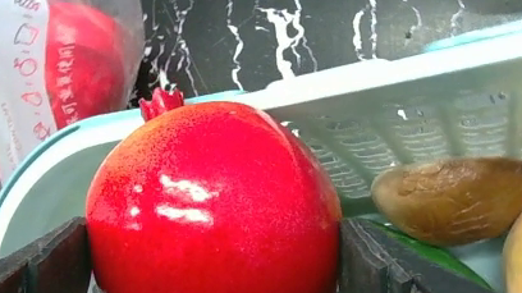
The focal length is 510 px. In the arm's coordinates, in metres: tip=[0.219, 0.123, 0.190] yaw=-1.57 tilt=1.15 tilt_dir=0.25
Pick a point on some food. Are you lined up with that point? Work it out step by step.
Food: pixel (456, 201)
Going straight down, the gripper lands at: (217, 227)
Gap right in the image: about 0.059 m
Gap up in the image: about 0.017 m
Image right, in the arm's axes = (cos(yaw), sin(yaw)) = (cos(-1.57), sin(-1.57)) = (0.001, -1.000)
Image up, in the arm's axes = (-sin(yaw), cos(yaw)) = (1.000, 0.001)
Move = gap right * image right + gap up * image up = 0.059 * (0.001, -1.000) + 0.017 * (1.000, 0.001) = (0.017, -0.059) m
Goal = tip + move = (0.219, 0.123) + (0.017, -0.059) = (0.236, 0.064) m
Length of the move = sqrt(0.017^2 + (-0.059)^2) = 0.061 m
Lined up (within 0.02 m)? 0.061 >= 0.02, so no
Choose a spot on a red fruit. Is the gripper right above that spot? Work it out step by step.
Red fruit: pixel (214, 211)
Going straight down, the gripper lands at: (217, 227)
Gap right in the image: about 0.014 m
Gap up in the image: about 0.001 m
Image right, in the arm's axes = (cos(yaw), sin(yaw)) = (cos(-1.57), sin(-1.57)) = (0.001, -1.000)
Image up, in the arm's axes = (-sin(yaw), cos(yaw)) = (1.000, 0.001)
Move = gap right * image right + gap up * image up = 0.014 * (0.001, -1.000) + 0.001 * (1.000, 0.001) = (0.001, -0.014) m
Goal = tip + move = (0.219, 0.123) + (0.001, -0.014) = (0.220, 0.109) m
Length of the move = sqrt(0.001^2 + (-0.014)^2) = 0.014 m
Lined up (within 0.02 m)? 0.014 < 0.02, so yes
